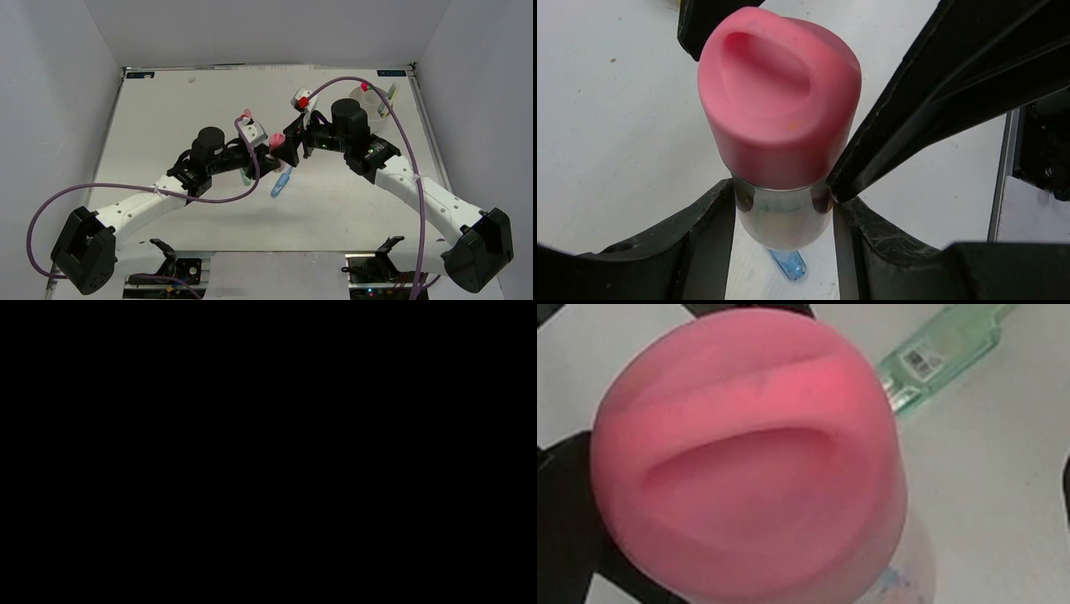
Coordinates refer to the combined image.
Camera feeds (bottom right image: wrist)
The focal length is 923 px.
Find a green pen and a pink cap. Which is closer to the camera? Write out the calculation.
Green pen: at (944, 344), depth ≈ 39.6 cm
Pink cap: at (754, 485), depth ≈ 11.9 cm
Compare the depths: 11.9 < 39.6
Answer: pink cap
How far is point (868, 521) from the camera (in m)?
0.122
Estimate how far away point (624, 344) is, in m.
0.432
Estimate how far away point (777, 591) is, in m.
0.119
